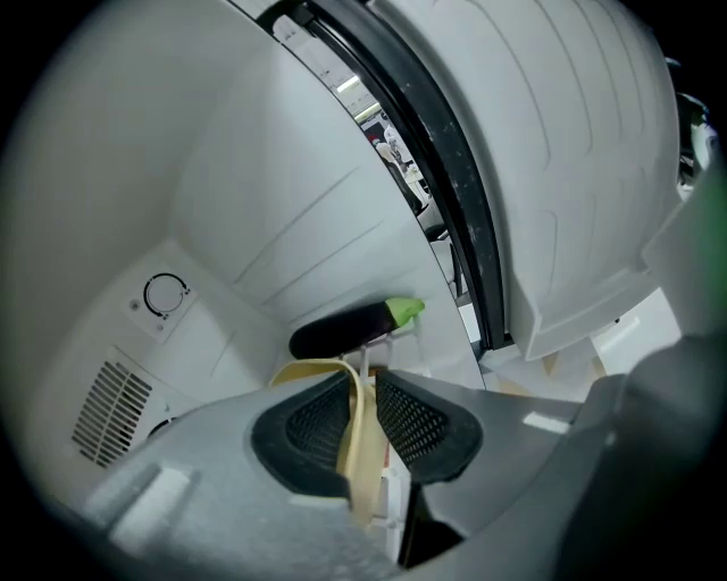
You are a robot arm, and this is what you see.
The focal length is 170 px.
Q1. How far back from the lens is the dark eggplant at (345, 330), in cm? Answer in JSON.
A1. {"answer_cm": 16.7}

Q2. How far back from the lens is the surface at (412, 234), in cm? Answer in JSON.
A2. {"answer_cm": 13.1}

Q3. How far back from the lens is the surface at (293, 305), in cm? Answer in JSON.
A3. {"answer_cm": 19.1}

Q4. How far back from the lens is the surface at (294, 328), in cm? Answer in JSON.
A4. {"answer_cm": 21.6}

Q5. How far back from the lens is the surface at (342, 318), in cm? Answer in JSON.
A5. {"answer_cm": 17.2}

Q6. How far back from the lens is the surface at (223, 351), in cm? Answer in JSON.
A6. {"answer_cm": 15.0}

